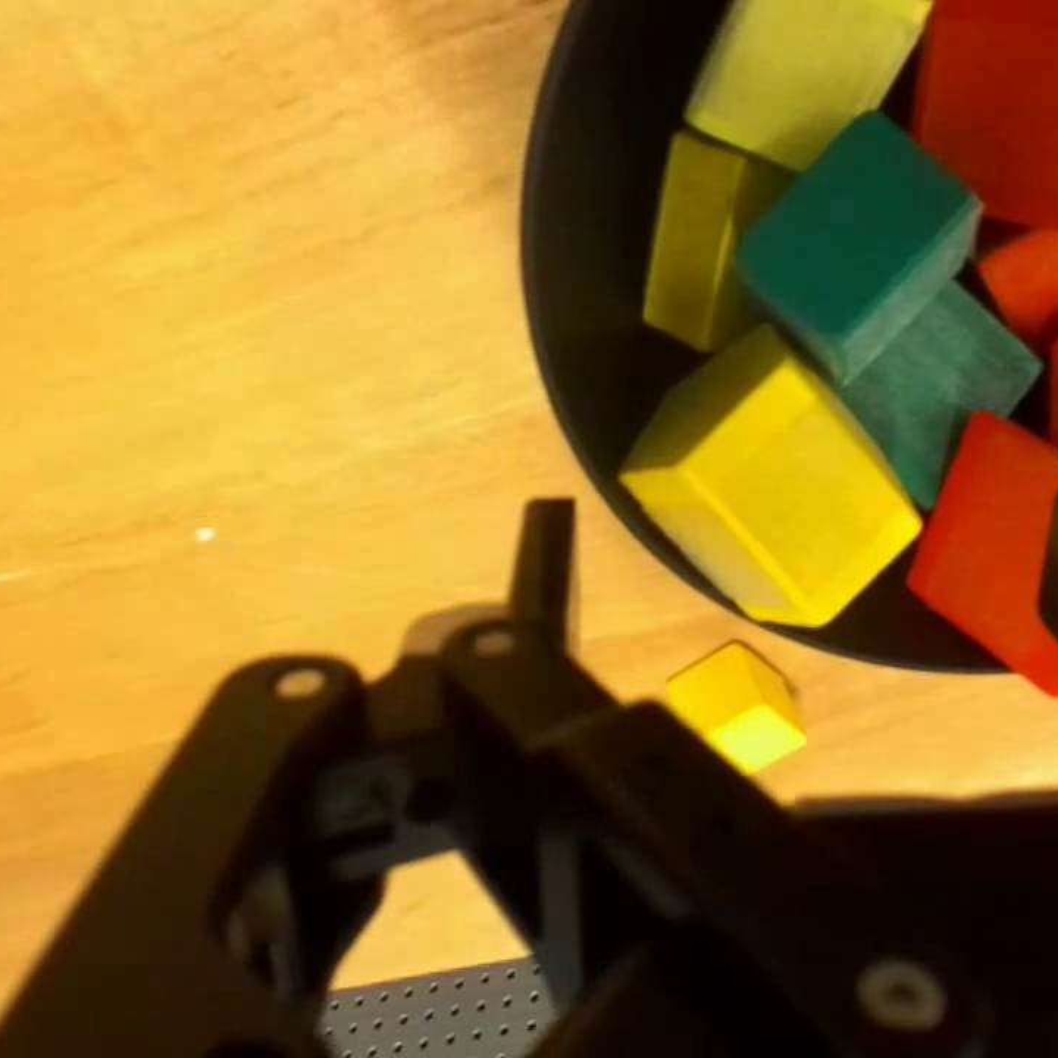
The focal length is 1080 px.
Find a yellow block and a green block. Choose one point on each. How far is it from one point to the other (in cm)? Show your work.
Yellow block: at (791, 492), depth ≈ 18.9 cm
Green block: at (857, 237), depth ≈ 18.5 cm
Gap across the image ≈ 4.5 cm
Depth gap = 18.9 - 18.5 = 0.4 cm
Straight-line distance = √(gap across the image² + depth gap²) = √(4.5² + 0.4²) = 4.5 cm
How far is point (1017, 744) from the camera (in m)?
0.301
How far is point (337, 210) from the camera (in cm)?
22.5
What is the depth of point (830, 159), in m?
0.187
